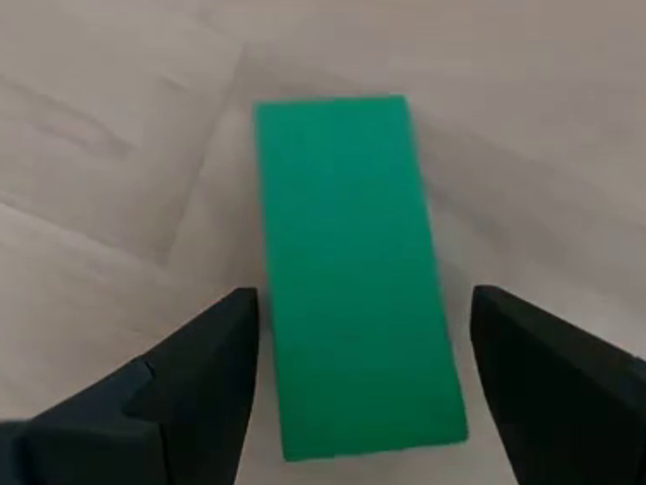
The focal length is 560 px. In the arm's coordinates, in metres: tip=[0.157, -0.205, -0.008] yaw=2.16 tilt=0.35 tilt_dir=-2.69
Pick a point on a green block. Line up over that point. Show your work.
Green block: pixel (355, 269)
Where the gripper would land: (360, 309)
Gap right in the picture ≈ -0.003 m
Gap up in the picture ≈ 0.009 m
Picture right, in the arm's axes = (cos(yaw), sin(yaw)) = (cos(2.16), sin(2.16)) = (-0.556, 0.831)
Picture up, in the arm's axes = (-sin(yaw), cos(yaw)) = (-0.831, -0.556)
Move = gap right × picture right + gap up × picture up = -0.003 × (-0.556, 0.831) + 0.009 × (-0.831, -0.556) = (-0.006, -0.007) m
Goal = tip + move = (0.157, -0.205) + (-0.006, -0.007) = (0.151, -0.212) m
Distance to move = √((-0.006)² + (-0.007)²) = 0.009 m
Lined up to begin with (within 0.02 m)? 0.009 < 0.02, so yes
